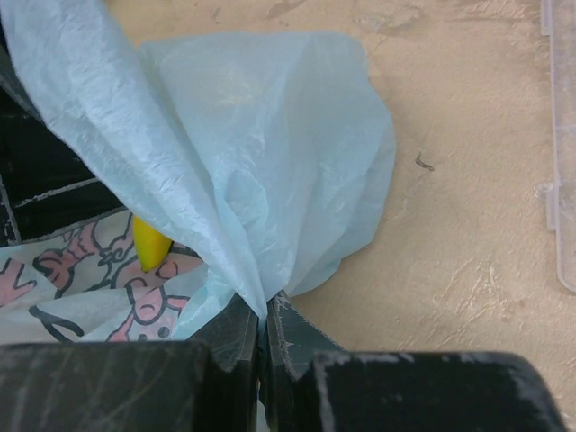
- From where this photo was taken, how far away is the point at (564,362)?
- 19.7 centimeters
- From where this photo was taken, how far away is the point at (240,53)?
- 16.5 centimeters
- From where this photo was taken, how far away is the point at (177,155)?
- 12.6 centimeters
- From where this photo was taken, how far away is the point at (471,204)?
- 23.1 centimeters
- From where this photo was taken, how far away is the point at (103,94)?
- 12.4 centimeters
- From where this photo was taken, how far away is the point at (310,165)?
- 16.1 centimeters
